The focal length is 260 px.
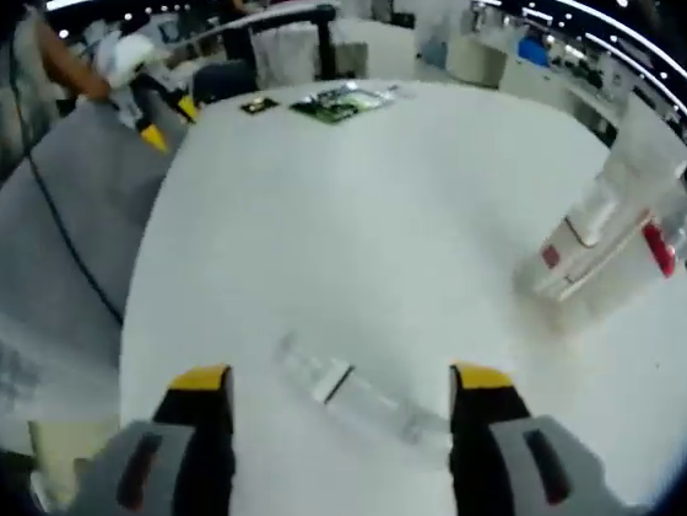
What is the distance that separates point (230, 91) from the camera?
1175 millimetres

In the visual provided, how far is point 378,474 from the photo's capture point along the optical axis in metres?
0.113

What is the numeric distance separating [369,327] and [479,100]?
0.549 m

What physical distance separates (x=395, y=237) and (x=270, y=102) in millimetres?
355

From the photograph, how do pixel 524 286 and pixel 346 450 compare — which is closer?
pixel 346 450

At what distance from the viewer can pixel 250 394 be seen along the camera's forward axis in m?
0.141

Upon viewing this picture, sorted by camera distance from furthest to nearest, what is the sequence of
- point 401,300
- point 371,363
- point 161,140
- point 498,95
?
point 498,95
point 161,140
point 401,300
point 371,363

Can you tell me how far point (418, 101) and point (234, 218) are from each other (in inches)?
14.89

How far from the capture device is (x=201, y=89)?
106.4 cm

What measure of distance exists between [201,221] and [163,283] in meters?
0.072

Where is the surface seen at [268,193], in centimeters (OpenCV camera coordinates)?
(-7.5, -6.4, 24.2)

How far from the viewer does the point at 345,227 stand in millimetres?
216

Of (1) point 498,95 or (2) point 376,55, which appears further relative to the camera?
(2) point 376,55

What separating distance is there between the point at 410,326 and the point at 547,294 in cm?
13.2

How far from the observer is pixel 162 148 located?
10.52 inches

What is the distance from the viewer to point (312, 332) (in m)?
0.166

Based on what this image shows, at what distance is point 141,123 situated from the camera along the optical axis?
23.0cm

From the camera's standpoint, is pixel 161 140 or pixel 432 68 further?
pixel 432 68

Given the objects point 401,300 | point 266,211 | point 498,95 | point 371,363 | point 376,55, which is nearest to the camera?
point 371,363

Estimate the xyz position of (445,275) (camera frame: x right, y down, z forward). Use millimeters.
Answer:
(80, 14, 190)

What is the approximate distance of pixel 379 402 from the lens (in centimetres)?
14.1

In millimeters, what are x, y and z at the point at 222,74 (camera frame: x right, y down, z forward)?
(-690, -1048, 1071)

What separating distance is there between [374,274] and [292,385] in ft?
0.323
